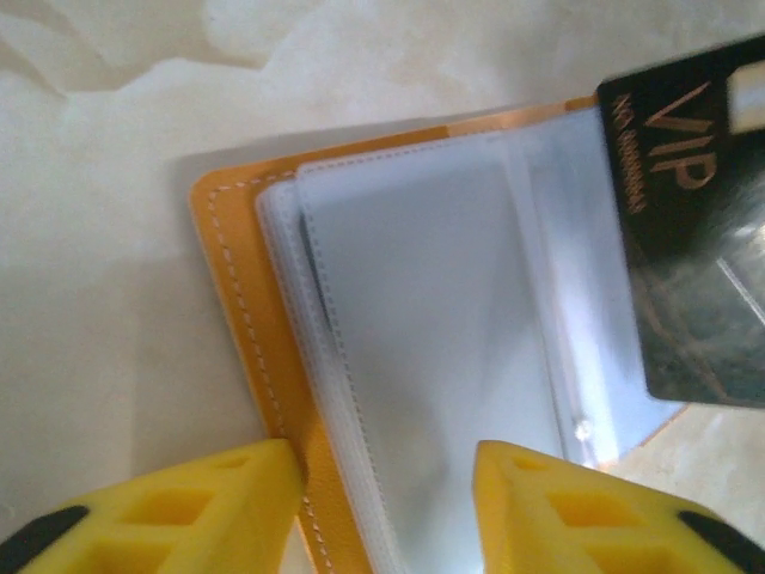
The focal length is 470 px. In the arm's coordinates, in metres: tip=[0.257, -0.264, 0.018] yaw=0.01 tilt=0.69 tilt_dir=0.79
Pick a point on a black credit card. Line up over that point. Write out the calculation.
Black credit card: at (699, 227)
Going straight down, the gripper lands at: (378, 462)
Error right in the picture: about 0.064 m
Error up in the picture: about 0.048 m
Picture right, in the arm's axes = (cos(yaw), sin(yaw)) = (cos(0.01), sin(0.01)) = (1.000, 0.010)
Picture up, in the arm's axes = (-sin(yaw), cos(yaw)) = (-0.010, 1.000)
Move = error right * picture right + error up * picture up = 0.064 * (1.000, 0.010) + 0.048 * (-0.010, 1.000) = (0.064, 0.049) m
New position = tip + move = (0.257, -0.264) + (0.064, 0.049) = (0.321, -0.215) m
Length of the move = sqrt(0.064^2 + 0.049^2) = 0.081 m
Lined up to begin with (within 0.02 m)? 0.081 >= 0.02, so no
